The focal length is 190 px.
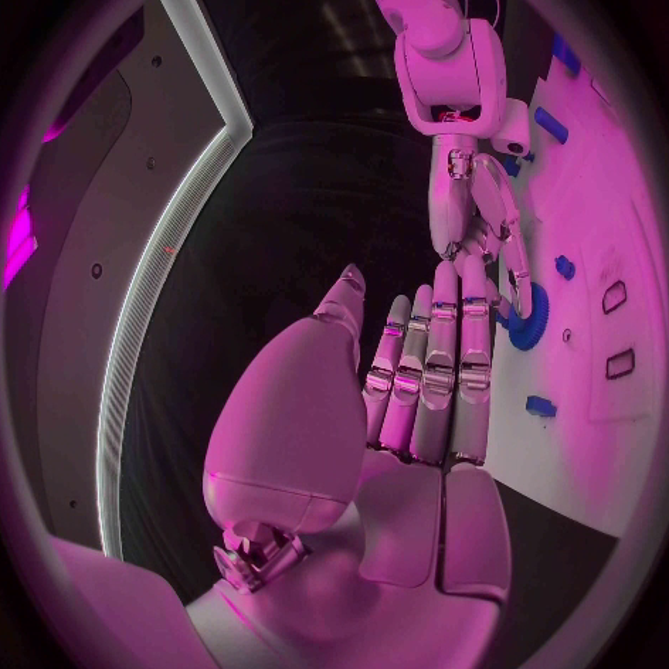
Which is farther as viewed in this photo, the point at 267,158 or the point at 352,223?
the point at 267,158

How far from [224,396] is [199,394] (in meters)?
0.141

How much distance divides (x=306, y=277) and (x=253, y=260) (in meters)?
0.277

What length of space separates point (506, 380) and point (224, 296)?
2.886 feet

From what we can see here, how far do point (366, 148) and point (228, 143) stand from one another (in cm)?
115.8

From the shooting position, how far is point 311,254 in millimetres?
675

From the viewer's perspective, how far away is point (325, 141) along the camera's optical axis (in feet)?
2.960

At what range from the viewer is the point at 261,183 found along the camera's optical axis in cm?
92.5

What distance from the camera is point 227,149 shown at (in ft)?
3.688

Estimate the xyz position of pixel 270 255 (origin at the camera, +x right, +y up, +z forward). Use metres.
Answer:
(-0.258, 0.252, 0.726)

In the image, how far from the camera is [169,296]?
0.859m

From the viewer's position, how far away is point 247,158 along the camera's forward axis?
112.1cm

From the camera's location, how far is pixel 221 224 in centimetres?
90.0

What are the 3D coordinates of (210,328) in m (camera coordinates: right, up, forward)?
(-0.508, 0.022, 0.699)

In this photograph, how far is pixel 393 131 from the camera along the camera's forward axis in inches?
31.12

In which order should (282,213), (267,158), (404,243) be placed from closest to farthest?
(404,243) → (282,213) → (267,158)

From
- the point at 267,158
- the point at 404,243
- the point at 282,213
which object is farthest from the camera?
the point at 267,158

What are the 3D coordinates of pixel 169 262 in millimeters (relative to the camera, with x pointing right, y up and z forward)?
(-1042, 361, 925)

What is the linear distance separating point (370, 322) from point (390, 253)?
20.9cm

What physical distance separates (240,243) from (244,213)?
7.11 inches

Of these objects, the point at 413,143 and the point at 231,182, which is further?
the point at 231,182

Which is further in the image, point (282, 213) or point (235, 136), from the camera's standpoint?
point (235, 136)

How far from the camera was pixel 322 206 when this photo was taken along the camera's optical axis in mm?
738
